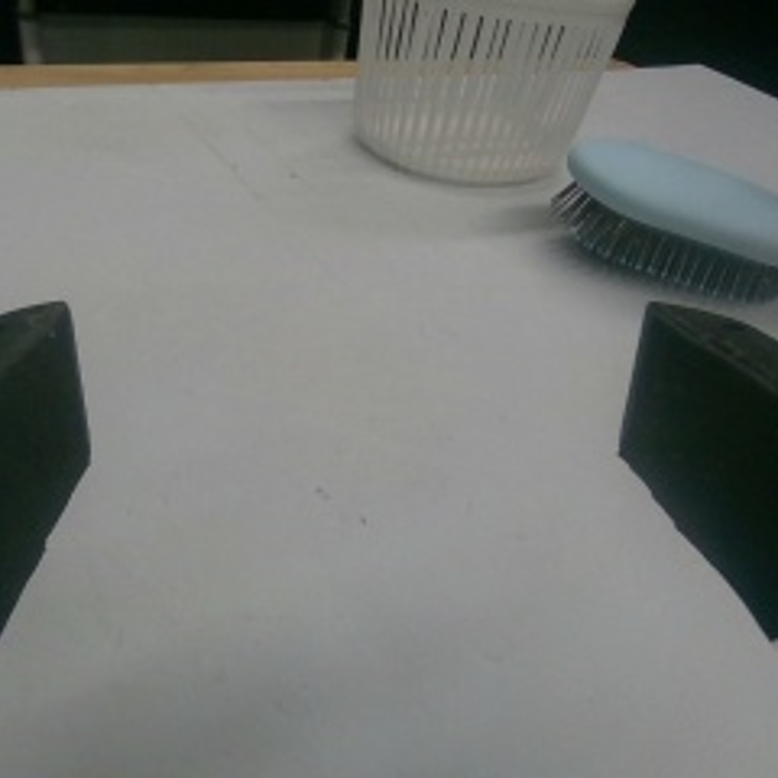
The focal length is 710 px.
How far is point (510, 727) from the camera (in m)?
0.15
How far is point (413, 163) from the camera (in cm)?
36.5
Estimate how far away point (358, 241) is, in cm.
31.0
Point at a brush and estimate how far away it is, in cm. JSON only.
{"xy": [662, 215], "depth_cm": 30.5}
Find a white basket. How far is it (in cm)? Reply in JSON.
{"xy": [481, 69], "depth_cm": 32.9}
